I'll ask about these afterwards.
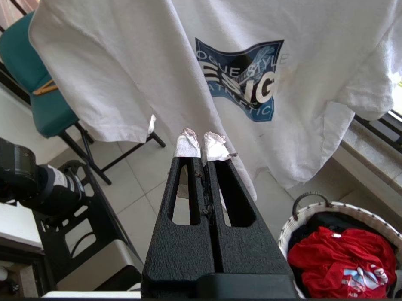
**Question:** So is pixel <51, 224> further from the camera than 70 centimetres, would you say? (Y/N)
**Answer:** N

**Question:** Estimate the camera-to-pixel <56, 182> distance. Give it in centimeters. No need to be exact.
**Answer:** About 50 centimetres

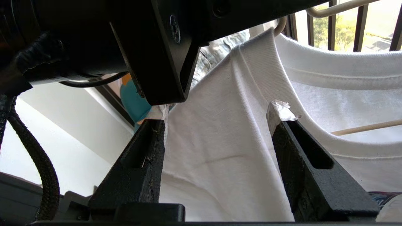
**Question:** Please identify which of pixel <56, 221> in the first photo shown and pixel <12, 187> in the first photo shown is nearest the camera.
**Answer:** Pixel <12, 187> in the first photo shown

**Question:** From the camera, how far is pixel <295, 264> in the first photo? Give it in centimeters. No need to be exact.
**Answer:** About 96 centimetres

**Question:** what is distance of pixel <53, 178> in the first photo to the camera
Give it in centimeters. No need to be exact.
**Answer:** About 49 centimetres

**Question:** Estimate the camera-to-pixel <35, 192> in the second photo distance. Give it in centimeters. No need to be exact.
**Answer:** About 31 centimetres

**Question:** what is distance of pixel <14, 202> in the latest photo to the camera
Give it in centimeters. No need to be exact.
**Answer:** About 28 centimetres

